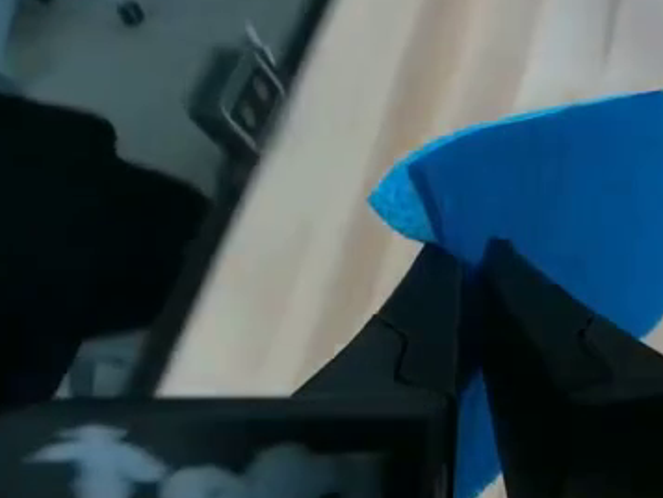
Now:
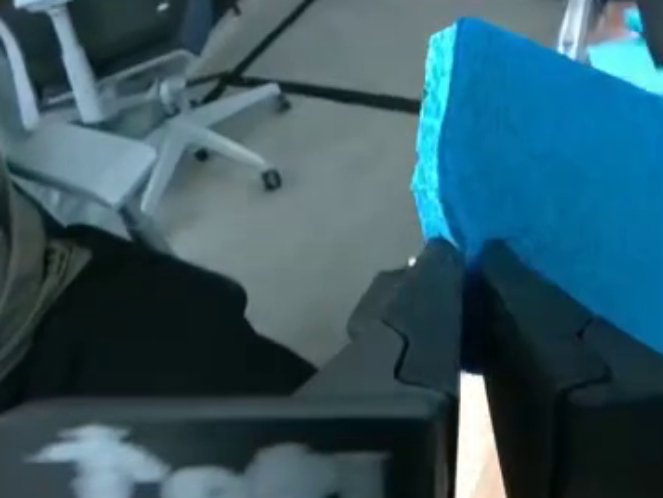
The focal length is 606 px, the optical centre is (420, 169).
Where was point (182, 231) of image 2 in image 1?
[39, 79]
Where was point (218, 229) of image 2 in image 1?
[81, 74]
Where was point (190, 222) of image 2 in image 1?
[46, 69]
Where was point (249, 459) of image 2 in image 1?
on the gripper
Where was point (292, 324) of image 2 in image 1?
[183, 160]
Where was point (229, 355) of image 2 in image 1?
[99, 184]
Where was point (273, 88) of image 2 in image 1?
out of view
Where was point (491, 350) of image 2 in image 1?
on the gripper
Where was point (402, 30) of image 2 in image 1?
out of view
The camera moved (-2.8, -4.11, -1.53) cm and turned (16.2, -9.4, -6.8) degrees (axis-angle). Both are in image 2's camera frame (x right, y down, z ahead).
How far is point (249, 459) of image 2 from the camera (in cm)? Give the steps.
Match in image 1: it moves with the camera, so can't triangulate
Estimated depth ≈ 3.3 cm
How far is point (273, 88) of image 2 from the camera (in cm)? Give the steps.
Match in image 1: out of view, so can't triangulate
Estimated depth ≈ 208.5 cm
